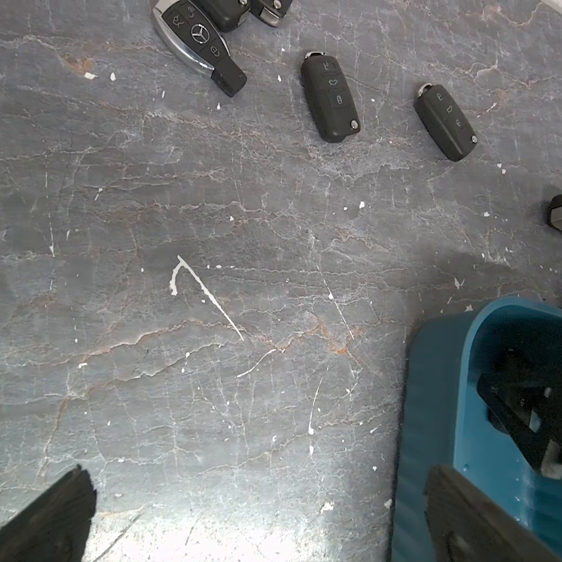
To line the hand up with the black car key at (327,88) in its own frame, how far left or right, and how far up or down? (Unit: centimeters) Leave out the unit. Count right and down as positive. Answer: (5.2, -10.1)
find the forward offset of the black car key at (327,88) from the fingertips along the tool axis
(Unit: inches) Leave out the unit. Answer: 9.5
